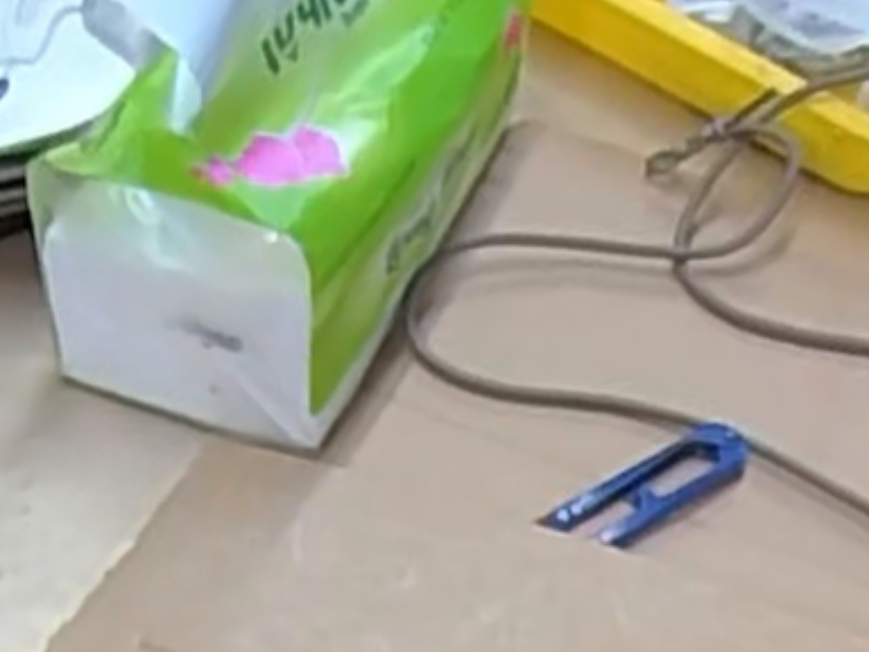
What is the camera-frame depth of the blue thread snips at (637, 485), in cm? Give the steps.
Edge pixels: (562, 534), (737, 432)
Physical span across the line of sight ≈ 6.3 cm
Span in pixels = √((737 − 562)² + (534 − 432)²) = 203 px
Focal length ≈ 1640 px
Depth = focal length × physical span ÷ span in pixels = 1640 × 6.3 ÷ 203 = 50.9 cm
